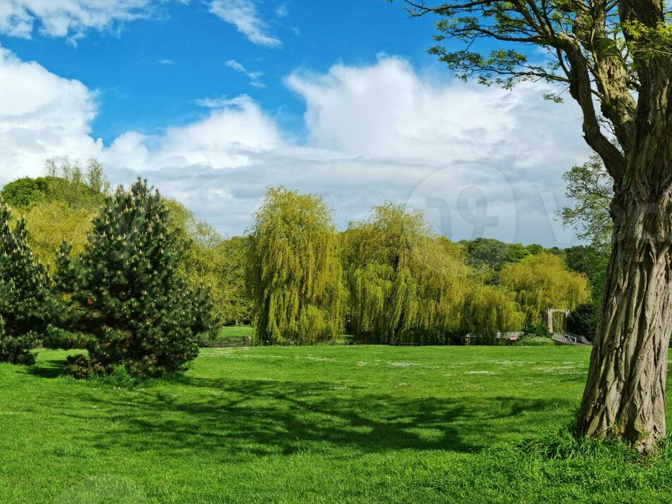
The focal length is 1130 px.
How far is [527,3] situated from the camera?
37.6ft

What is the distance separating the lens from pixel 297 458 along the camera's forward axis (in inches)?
460

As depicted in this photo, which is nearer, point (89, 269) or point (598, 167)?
point (89, 269)

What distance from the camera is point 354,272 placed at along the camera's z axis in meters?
43.7

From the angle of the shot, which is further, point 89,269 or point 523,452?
point 89,269

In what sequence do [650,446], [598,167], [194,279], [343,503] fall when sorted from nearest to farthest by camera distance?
[343,503] < [650,446] < [194,279] < [598,167]

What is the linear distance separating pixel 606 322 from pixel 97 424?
7.56 metres

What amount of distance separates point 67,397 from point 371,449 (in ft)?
29.1

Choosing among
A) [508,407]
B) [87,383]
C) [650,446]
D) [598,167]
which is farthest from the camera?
[598,167]

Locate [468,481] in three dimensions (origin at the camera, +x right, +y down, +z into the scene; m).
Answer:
(1.12, 1.99, 9.84)

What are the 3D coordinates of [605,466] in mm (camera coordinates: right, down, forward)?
(2365, 1905, 10181)

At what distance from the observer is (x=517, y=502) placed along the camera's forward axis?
904 centimetres

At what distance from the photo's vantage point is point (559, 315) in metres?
58.2

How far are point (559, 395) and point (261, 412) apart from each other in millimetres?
6371

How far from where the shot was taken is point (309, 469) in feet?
35.8

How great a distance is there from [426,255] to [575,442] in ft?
112

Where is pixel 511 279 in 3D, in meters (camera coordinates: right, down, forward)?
(7.58, 1.19, 50.00)

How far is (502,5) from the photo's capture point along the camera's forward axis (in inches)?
462

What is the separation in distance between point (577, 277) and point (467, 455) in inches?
1632

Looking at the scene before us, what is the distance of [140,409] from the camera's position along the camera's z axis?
59.8 feet

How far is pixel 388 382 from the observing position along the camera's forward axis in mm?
24982

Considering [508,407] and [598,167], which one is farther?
[598,167]

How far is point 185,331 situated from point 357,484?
13638mm
